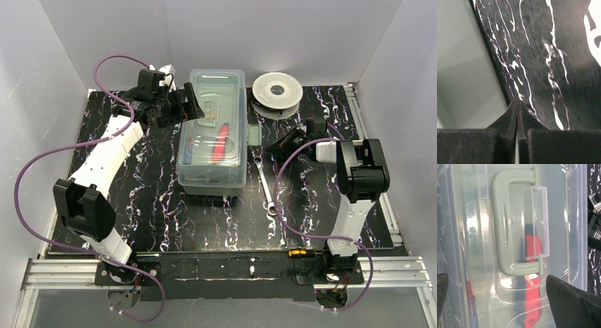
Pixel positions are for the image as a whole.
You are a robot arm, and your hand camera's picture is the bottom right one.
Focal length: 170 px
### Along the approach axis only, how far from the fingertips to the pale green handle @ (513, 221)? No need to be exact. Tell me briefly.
Close to 64 millimetres.

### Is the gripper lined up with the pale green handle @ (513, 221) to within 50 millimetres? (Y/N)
Y

